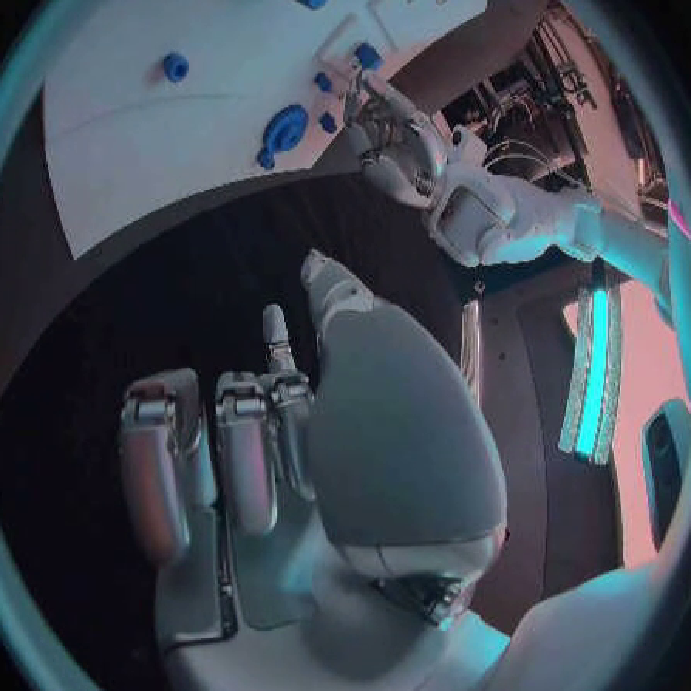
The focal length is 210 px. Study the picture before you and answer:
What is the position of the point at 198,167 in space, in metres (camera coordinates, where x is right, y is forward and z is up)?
(-0.149, 0.153, 0.151)

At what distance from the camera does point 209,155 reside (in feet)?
0.497

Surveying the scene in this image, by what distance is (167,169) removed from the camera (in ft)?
0.394

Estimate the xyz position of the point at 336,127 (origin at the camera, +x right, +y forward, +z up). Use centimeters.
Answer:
(-0.9, 23.9, 25.3)

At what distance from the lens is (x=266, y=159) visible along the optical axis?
8.50 inches

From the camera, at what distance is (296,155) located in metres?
0.280

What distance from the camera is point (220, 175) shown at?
0.190 m

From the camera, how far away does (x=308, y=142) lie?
0.270 meters

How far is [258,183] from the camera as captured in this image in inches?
11.06

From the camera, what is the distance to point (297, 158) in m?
0.291

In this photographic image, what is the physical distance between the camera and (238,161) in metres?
0.196
